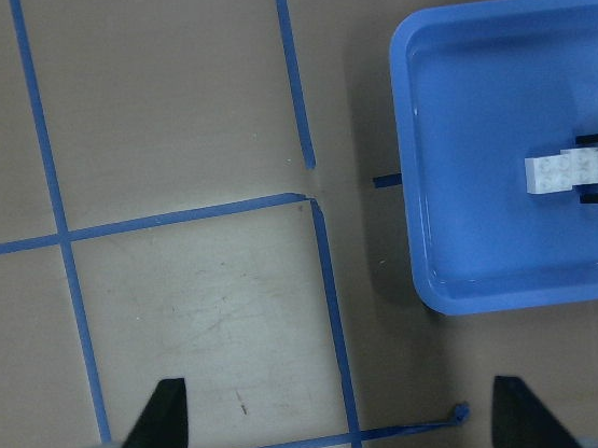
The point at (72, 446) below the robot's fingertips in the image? Yes.
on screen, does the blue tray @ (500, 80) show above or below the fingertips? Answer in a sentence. The blue tray @ (500, 80) appears above the fingertips in the image.
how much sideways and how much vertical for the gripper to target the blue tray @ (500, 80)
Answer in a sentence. To center the blue tray @ (500, 80) on the tool axis, the gripper moves 0.167 m to the right and 0.138 m up.
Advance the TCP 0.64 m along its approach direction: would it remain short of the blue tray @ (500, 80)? no
